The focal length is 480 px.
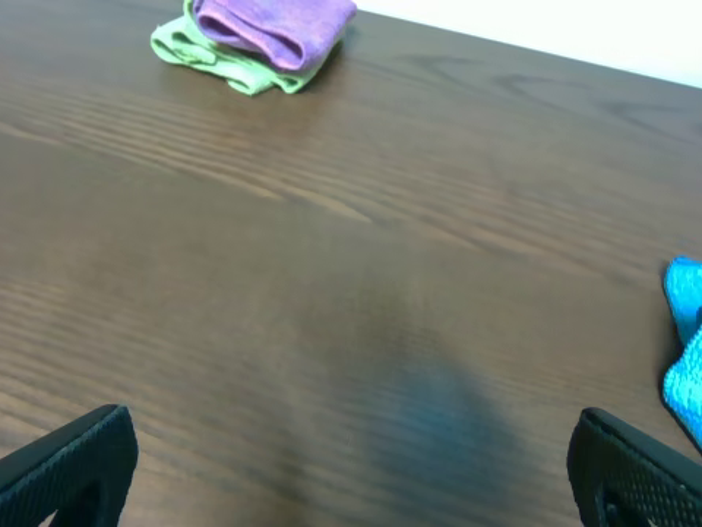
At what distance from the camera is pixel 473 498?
209 mm

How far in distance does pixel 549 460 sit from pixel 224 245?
20.9 cm

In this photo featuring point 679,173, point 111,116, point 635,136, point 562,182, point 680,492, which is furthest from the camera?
point 635,136

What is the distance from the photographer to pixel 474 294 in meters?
0.29

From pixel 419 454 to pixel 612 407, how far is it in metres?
0.11

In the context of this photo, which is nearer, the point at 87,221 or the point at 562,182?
the point at 87,221

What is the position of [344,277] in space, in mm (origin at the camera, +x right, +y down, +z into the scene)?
(-4, 8, 282)

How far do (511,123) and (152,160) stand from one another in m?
0.30

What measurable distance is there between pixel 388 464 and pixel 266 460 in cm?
5.4

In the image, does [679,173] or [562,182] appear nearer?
[562,182]

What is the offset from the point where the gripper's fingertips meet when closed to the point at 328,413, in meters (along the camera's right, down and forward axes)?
(-0.009, 0.037, 0.131)

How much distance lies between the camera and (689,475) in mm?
66

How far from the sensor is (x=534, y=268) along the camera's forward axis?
309 millimetres

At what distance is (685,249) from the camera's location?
1.127ft

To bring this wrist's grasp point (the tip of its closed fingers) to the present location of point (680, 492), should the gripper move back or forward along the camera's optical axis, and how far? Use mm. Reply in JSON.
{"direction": "back", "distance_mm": 30}

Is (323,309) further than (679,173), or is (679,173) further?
(679,173)

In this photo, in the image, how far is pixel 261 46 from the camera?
1.199 feet

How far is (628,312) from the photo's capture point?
0.968 ft

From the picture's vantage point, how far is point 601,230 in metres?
0.34

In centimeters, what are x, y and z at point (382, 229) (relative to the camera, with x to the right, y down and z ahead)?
(2.0, -2.3, 31.3)

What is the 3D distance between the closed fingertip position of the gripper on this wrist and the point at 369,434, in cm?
13.5

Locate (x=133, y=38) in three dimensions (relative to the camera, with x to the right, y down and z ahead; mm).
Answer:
(-201, -208, 435)

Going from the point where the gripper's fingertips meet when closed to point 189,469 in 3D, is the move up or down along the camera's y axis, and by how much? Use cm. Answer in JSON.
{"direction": "down", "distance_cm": 5.4}

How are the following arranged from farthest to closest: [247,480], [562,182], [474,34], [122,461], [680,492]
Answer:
[474,34]
[562,182]
[247,480]
[122,461]
[680,492]

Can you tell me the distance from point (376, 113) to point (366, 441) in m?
0.28

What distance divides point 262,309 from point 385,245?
0.299ft

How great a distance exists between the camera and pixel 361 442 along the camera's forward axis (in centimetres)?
21.9
